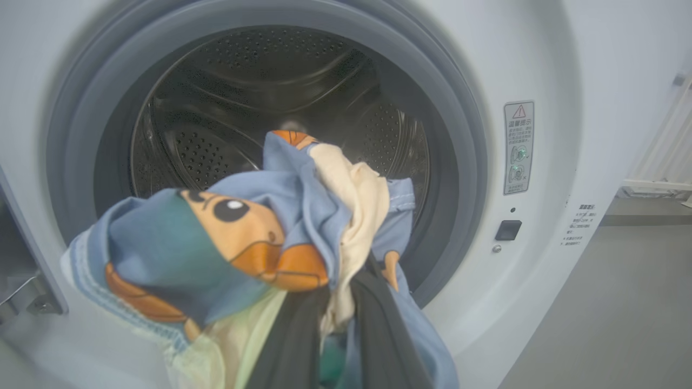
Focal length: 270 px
| the surface at 418,251 observed depth | 279 mm |
| farther item, the surface at 617,76 vs the surface at 537,236 | the surface at 537,236 |
| est. distance the surface at 494,65 to the surface at 300,61 | 340 mm |
| depth order the surface at 81,226 vs the surface at 300,61 - farther | the surface at 300,61 |
